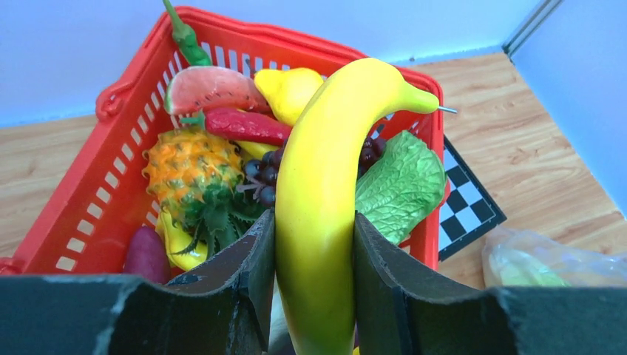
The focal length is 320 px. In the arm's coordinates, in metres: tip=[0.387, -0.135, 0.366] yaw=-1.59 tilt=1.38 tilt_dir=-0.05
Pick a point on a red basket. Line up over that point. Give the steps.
Red basket: at (100, 205)
Going straight down, the gripper lands at: (316, 217)
Error right in the picture ≈ -0.172 m
Error up in the picture ≈ 0.058 m
Picture right, in the arm's axes = (cos(yaw), sin(yaw)) = (cos(-1.59), sin(-1.59)) = (-0.019, -1.000)
Picture up, in the arm's axes = (-sin(yaw), cos(yaw)) = (1.000, -0.019)
Move = error right × picture right + error up × picture up = -0.172 × (-0.019, -1.000) + 0.058 × (1.000, -0.019) = (0.061, 0.171) m
New position = tip + move = (0.387, -0.135) + (0.061, 0.171) = (0.448, 0.036) m
Distance to move = √(0.061² + 0.171²) = 0.182 m
Lined up to begin with (within 0.02 m)? 0.182 ≥ 0.02, so no
